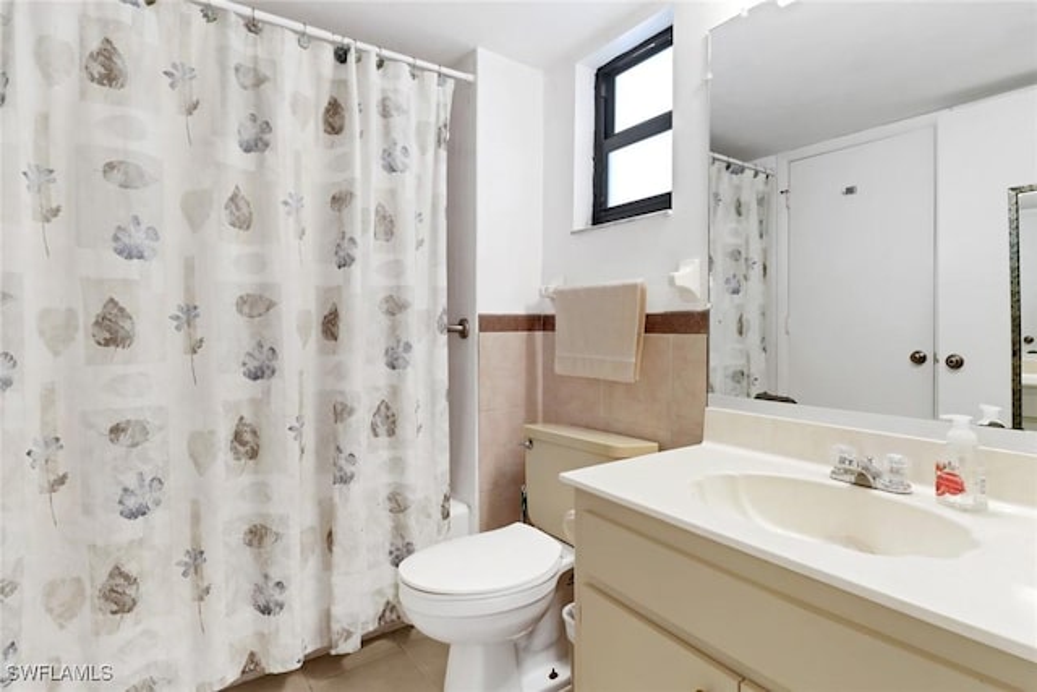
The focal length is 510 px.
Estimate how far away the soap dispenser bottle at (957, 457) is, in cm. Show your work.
Endpoints: (962, 414), (962, 509)
Physical span ≈ 17.5 cm
Span in pixels = 509 − 414 = 95 px
Distance from the camera = focal length × physical span ÷ span in pixels = 510 × 17.5 ÷ 95 = 93.9 cm
